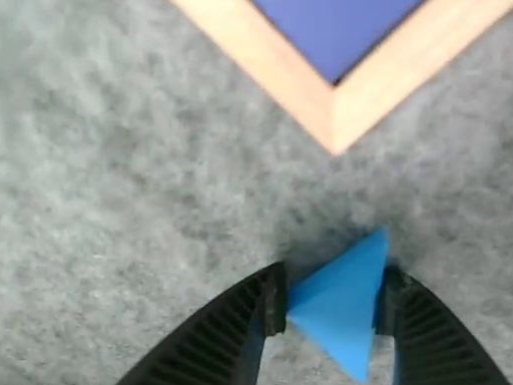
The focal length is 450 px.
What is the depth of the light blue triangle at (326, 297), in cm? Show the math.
Actual size ≈ 2.3 cm
Endpoints: (289, 292), (374, 305)
Size in pixels = sqrt((374 - 289)^2 + (305 - 292)^2) = 86 px
Distance from the camera = focal length * actual size / size in pixels = 450 * 2.3 / 86 = 12.0 cm
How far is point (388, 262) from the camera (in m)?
0.119
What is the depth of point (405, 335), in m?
0.097
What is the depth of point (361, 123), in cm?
9.0
